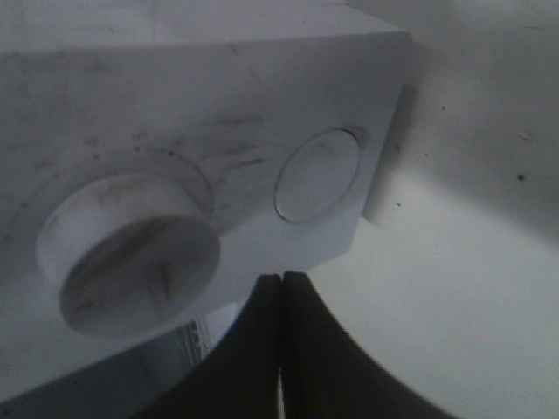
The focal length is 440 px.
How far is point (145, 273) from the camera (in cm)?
9.3
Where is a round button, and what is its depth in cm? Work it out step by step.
Position in the image: (319, 172)
Opposite edges: (279, 214), (355, 138)
Apparent size = √((355 − 279)² + (214 − 138)²) = 107 px
Physical size ≈ 3.4 cm
Distance from the camera = focal length × physical size / apparent size = 440 × 3.4 / 107 = 14.0 cm
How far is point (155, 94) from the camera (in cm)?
9.1
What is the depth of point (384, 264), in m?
0.191
